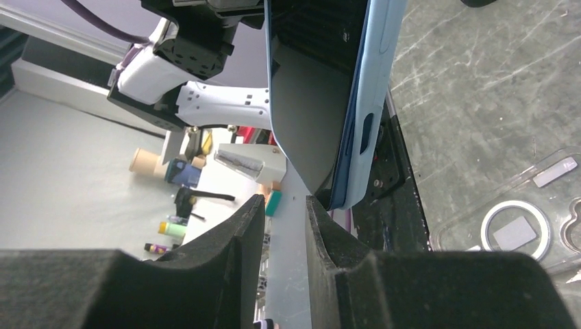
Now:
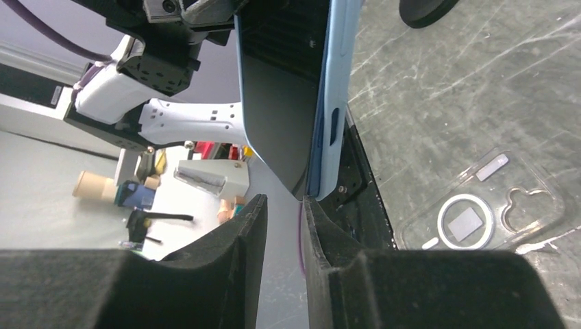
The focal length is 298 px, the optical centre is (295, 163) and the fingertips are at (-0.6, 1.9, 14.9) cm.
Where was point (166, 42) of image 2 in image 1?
[200, 24]
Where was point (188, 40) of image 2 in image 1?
[222, 22]
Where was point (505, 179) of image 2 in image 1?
[571, 187]
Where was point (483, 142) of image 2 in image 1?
[546, 141]
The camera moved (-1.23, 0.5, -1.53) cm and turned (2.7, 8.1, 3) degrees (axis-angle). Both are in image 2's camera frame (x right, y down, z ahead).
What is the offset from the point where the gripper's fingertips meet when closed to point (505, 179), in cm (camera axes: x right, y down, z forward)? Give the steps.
Same point in image 1: (571, 187)
Lens distortion: small
Without the rotation = (571, 187) rotated by (-2.7, -8.1, -3) degrees = (503, 186)
Parallax in y = 186 - 179 = 7 px, too small to triangulate
Depth by eye ≈ 25.8 cm
Right of the camera ≈ 18.4 cm
Down from the camera ≈ 1.4 cm
From the fingertips = (right, down, depth) - fingertips = (18.4, 1.4, 25.8) - (-0.6, 1.9, 14.9) = (19.0, -0.5, 10.9) cm
Is that point where the fingertips would close? no
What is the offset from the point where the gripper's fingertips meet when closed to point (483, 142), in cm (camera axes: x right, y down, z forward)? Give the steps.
Same point in image 1: (546, 141)
Lens distortion: small
Without the rotation = (546, 141) rotated by (-2.7, -8.1, -3) degrees = (480, 146)
Parallax in y = 146 - 142 = 4 px, too small to triangulate
Depth by eye ≈ 28.5 cm
Right of the camera = (x - centre x) * depth / focal length = (483 - 295) * 28.5 / 298 = 18.0 cm
Down from the camera = (y - centre y) * depth / focal length = (142 - 163) * 28.5 / 298 = -2.0 cm
From the fingertips = (right, down, depth) - fingertips = (18.0, -2.0, 28.5) - (-0.6, 1.9, 14.9) = (18.6, -3.9, 13.6) cm
Is that point where the fingertips would close? no
